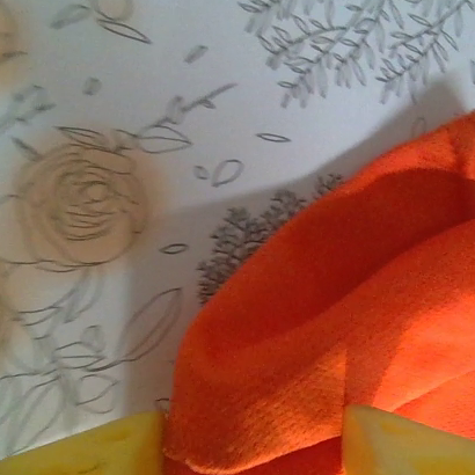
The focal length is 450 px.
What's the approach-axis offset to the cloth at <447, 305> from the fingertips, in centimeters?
1.5cm
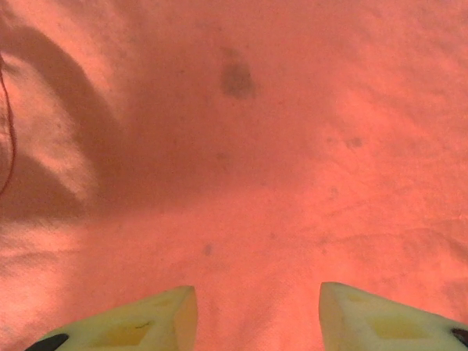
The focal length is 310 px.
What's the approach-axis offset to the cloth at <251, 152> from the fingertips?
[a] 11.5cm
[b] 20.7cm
[a] 11.5cm
